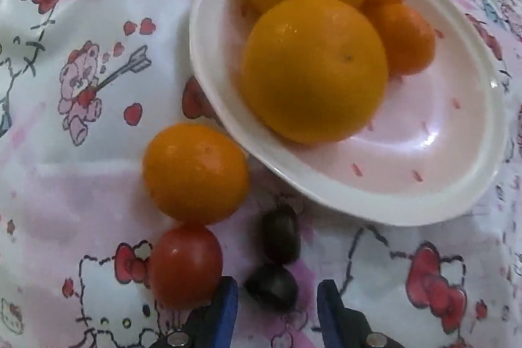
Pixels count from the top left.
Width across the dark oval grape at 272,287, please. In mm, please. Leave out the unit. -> 24
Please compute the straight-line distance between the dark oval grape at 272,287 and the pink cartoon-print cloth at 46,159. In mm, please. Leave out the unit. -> 122
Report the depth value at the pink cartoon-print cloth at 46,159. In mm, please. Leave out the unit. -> 98
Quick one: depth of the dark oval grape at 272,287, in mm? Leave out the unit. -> 116
